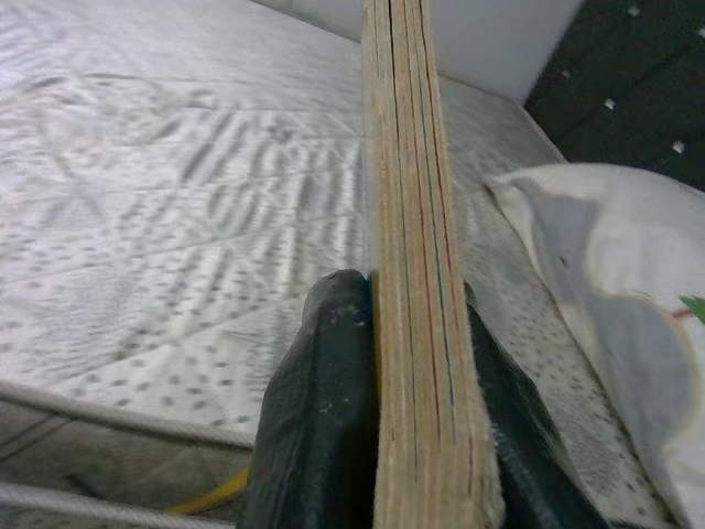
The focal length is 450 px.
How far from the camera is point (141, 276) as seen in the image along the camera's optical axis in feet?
1.296

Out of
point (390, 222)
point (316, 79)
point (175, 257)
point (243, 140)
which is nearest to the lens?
point (390, 222)

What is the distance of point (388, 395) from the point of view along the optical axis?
0.200ft

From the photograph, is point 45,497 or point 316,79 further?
point 316,79

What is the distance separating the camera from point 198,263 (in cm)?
42.9

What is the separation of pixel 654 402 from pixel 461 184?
491 millimetres

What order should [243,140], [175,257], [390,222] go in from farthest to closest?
[243,140], [175,257], [390,222]

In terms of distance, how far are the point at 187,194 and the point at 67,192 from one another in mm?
115

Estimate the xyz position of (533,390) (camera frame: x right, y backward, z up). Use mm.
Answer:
(27, -68, -19)

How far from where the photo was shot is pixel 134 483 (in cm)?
31.2

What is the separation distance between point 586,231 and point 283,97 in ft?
1.821

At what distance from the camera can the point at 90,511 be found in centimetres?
32.2

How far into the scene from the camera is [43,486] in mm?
307

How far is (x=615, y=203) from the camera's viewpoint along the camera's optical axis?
1.917 ft

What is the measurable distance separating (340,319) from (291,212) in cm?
48.9

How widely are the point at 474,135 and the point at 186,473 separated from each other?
0.941 m

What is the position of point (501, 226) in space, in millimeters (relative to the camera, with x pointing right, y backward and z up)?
(238, -730, 63)

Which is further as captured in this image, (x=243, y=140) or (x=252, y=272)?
(x=243, y=140)

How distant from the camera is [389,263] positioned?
0.069 meters

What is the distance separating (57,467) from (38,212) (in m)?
0.235

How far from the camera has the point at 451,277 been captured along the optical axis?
0.221ft

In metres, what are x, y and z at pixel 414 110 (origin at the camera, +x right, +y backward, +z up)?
(0.011, -0.087, 0.030)

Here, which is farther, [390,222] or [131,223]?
[131,223]
